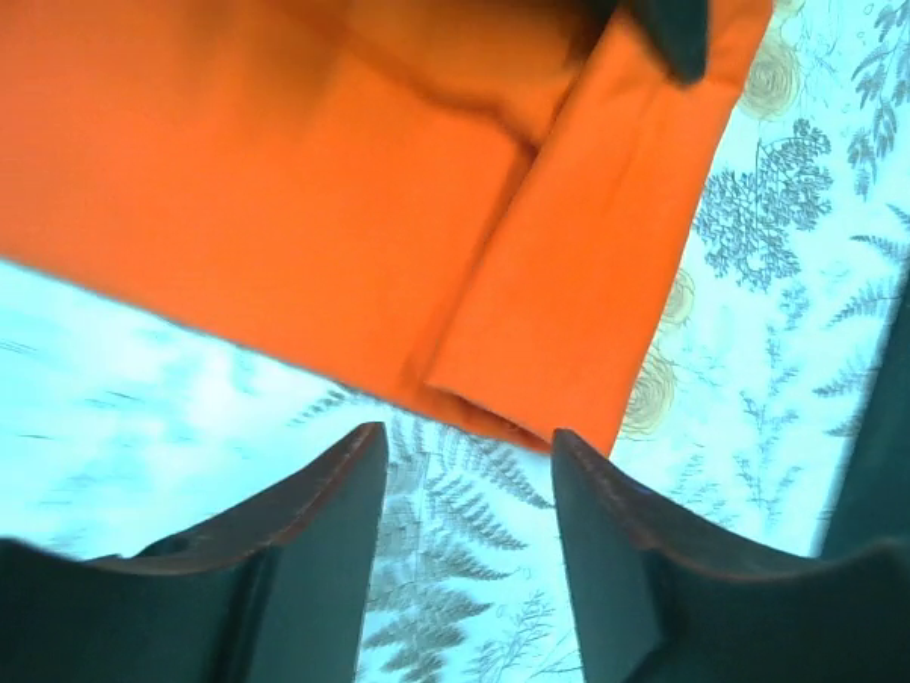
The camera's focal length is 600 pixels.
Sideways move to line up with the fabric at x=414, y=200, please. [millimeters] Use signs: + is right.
-19
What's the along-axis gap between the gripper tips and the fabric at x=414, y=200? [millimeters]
91
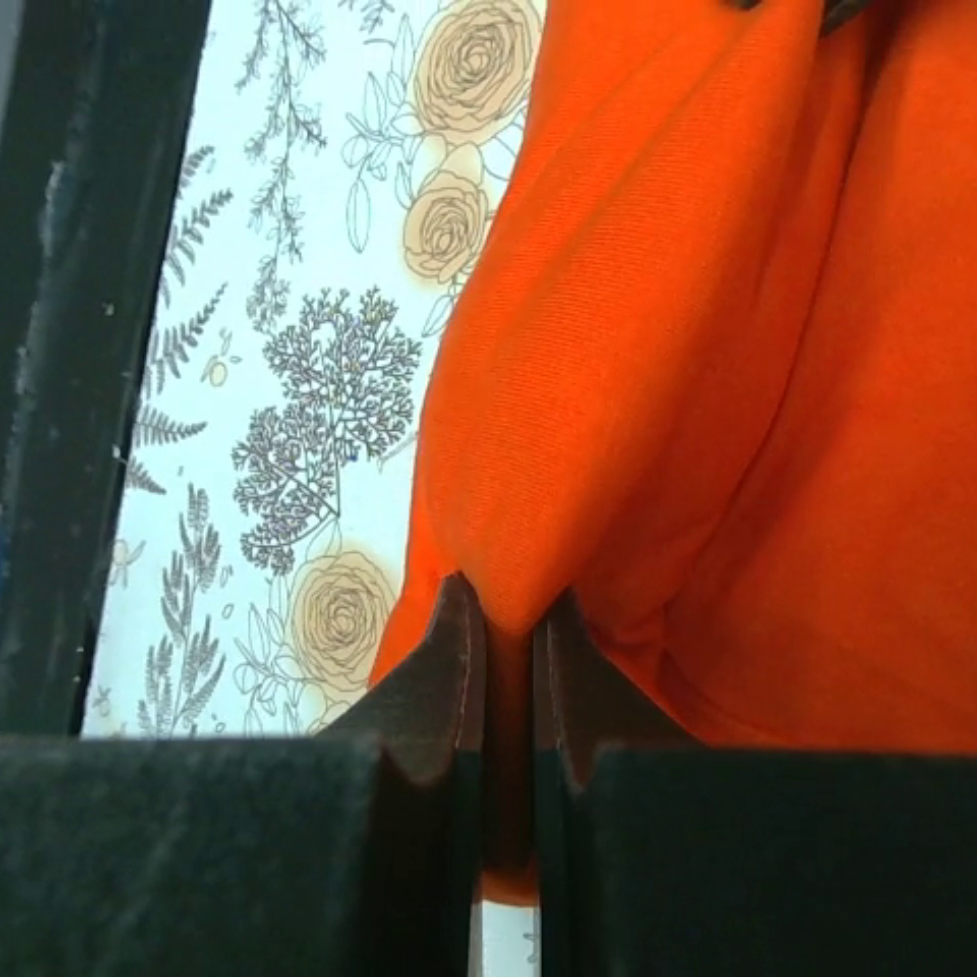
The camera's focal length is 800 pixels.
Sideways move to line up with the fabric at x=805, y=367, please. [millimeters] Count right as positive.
52
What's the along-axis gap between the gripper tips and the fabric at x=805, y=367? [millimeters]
29
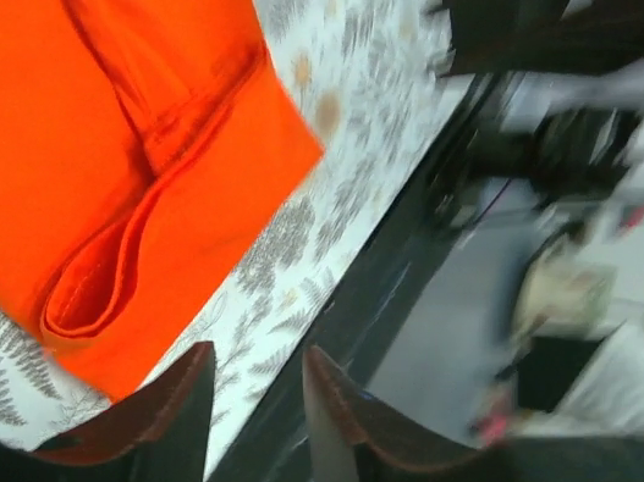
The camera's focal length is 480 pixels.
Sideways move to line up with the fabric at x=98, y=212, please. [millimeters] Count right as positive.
-69
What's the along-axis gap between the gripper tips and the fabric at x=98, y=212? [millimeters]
78
